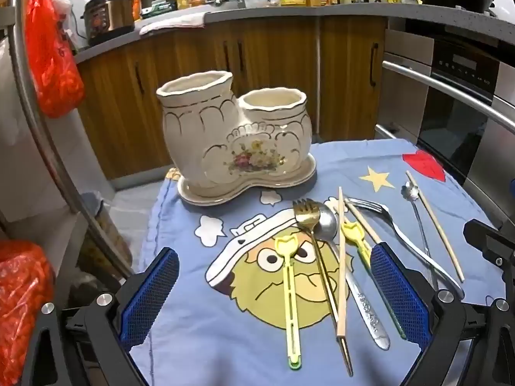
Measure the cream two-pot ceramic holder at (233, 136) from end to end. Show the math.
Physical size ≈ 16.4 cm
Edges: (166, 146), (310, 120)
Apparent size = √((310 − 166)² + (146 − 120)²) = 146 px
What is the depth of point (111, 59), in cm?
74.5
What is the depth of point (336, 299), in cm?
18.8
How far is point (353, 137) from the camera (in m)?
0.933
